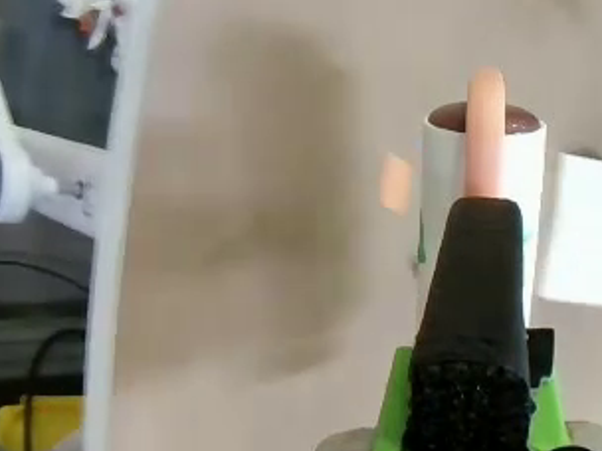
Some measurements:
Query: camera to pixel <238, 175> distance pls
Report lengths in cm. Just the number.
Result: 26.6
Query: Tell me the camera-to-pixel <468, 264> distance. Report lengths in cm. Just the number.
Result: 14.9
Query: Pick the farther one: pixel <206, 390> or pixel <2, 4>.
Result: pixel <2, 4>
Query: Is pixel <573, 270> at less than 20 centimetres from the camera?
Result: No.
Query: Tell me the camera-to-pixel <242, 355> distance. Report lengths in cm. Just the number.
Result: 28.5
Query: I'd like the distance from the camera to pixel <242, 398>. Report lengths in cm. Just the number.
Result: 28.9
